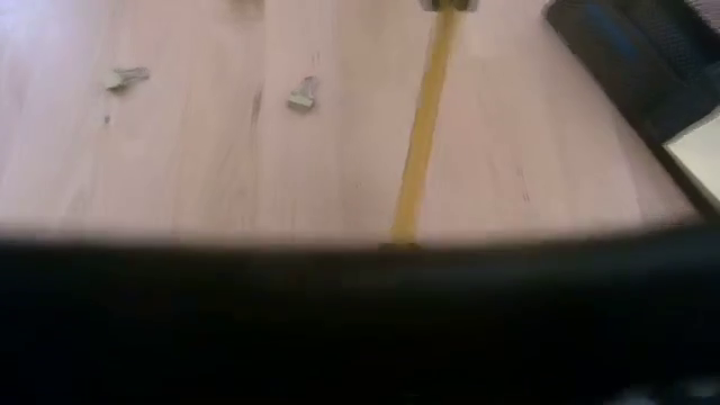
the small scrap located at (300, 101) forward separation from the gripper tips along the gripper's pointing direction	5.2in
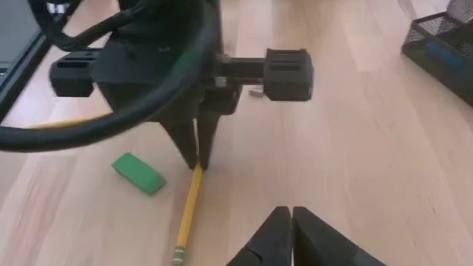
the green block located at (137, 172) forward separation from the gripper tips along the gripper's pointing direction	6.5in
